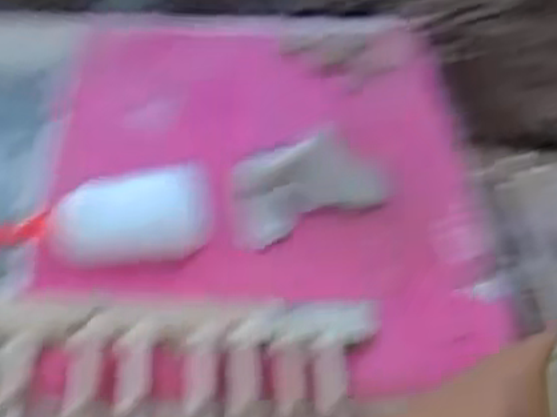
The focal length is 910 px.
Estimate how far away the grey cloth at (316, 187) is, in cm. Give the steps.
Edge pixels: (233, 224), (383, 169)
Real span ≈ 13.0 cm
Span in pixels = √((383 − 233)² + (224 − 169)²) = 160 px
Distance from the camera = focal length × real span ÷ span in pixels = 910 × 13.0 ÷ 160 = 73.9 cm
